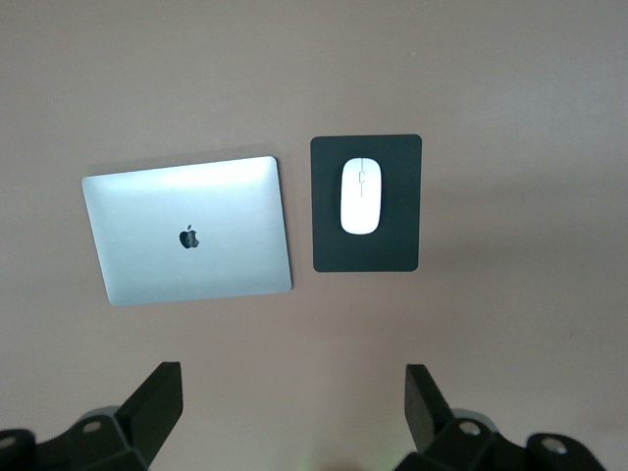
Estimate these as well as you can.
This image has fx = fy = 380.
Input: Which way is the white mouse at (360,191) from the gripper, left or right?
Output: right
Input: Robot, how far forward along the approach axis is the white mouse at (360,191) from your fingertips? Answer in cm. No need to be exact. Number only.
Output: 40
